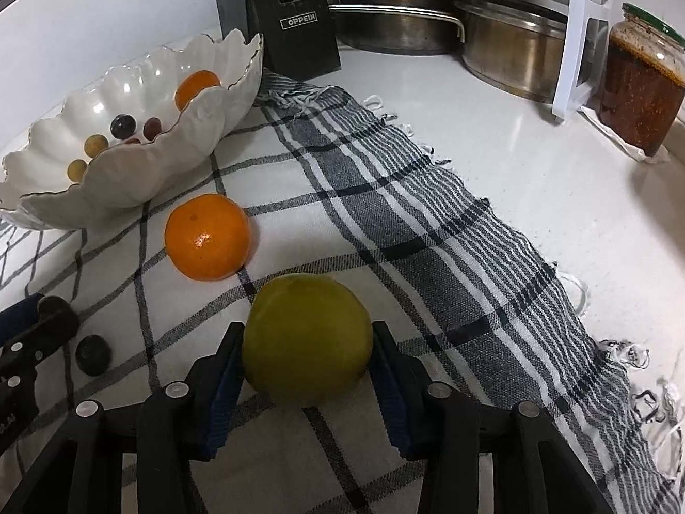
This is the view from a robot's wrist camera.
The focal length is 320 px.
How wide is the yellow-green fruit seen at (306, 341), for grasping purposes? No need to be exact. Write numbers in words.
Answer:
four centimetres
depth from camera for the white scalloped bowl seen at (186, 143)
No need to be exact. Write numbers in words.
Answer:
seventeen centimetres
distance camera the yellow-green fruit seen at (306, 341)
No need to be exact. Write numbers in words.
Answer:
nine centimetres
